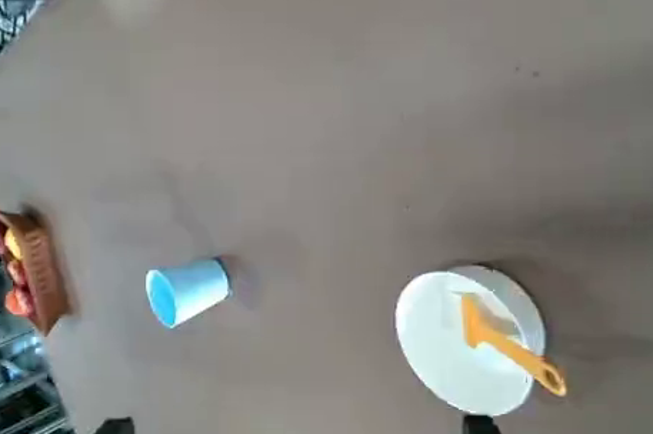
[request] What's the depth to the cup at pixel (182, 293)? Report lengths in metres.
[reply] 0.662 metres.
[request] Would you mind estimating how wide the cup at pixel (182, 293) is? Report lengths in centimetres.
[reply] 6.5 centimetres.
